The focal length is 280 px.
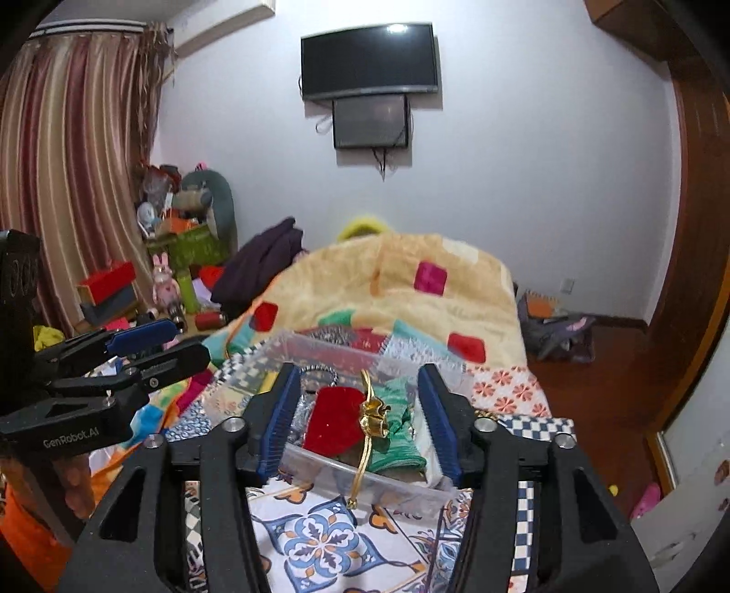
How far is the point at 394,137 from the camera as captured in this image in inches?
48.78

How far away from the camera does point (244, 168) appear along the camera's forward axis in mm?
1580

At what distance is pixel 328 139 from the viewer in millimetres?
1392

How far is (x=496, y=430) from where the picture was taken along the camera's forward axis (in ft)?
0.231

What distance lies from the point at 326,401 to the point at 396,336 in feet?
0.961

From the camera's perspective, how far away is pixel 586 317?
3.546 feet

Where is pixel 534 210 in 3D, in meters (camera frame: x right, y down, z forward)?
(0.978, -0.509, 1.276)

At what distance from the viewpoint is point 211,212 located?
5.197 ft

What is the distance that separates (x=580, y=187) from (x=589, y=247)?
1.214 feet

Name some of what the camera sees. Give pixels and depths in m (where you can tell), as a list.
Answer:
- green knit cloth (397, 438): 0.230 m
- red velvet pouch (331, 422): 0.247 m
- checkered notebook (534, 429): 0.300 m
- gold bow (373, 418): 0.224 m
- clear plastic bin (393, 491)

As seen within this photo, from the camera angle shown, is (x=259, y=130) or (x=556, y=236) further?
(x=259, y=130)

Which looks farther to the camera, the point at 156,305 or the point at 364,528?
the point at 156,305

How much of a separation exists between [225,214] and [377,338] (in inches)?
61.38

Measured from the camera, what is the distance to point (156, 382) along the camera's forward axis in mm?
113

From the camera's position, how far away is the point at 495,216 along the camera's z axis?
136.6cm

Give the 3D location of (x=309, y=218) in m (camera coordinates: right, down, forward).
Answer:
(-0.291, -0.512, 1.655)

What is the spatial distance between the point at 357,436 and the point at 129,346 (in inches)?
7.81
